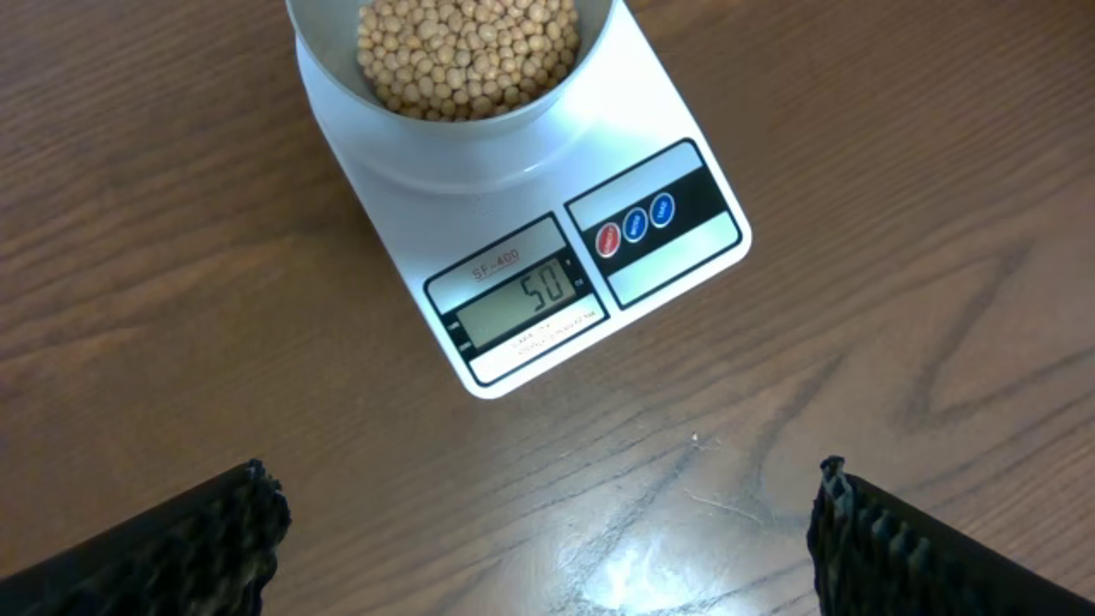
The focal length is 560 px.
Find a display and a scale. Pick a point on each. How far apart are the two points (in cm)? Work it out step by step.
Display: at (541, 288), depth ≈ 25.1 cm
Scale: at (556, 214), depth ≈ 25.1 cm
Difference in the image plane ≈ 3.4 cm
Depth difference = 25.1 - 25.1 = 0.0 cm
Total distance = √(difference in the image plane² + depth difference²) = √(3.4² + 0.0²) = 3.4 cm
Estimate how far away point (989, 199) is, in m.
0.279
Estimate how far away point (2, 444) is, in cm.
25.7
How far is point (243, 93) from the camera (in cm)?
27.2
